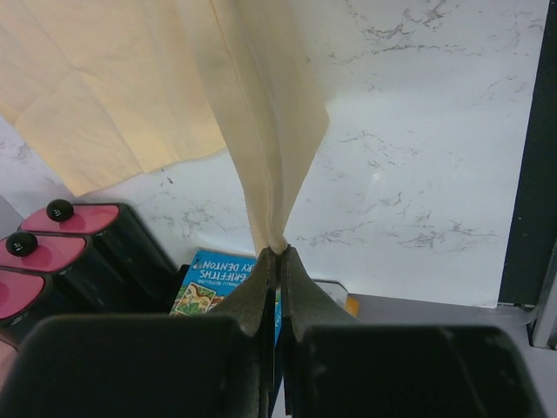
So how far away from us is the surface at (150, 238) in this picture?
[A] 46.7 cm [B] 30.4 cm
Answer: [A] 46.7 cm
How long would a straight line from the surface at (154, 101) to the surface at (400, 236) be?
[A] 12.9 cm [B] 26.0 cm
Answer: [B] 26.0 cm
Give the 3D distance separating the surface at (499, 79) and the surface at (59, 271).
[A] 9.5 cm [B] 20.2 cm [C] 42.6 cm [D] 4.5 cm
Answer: [C] 42.6 cm
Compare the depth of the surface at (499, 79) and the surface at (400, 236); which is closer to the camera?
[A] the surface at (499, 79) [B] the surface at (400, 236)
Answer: [A] the surface at (499, 79)
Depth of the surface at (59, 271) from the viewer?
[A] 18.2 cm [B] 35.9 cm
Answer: [B] 35.9 cm
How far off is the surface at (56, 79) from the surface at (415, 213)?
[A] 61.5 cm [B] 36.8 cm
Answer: [B] 36.8 cm
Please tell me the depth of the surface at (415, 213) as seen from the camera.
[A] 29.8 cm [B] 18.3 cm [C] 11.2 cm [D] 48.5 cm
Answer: [A] 29.8 cm
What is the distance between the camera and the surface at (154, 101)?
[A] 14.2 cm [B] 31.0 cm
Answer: [B] 31.0 cm
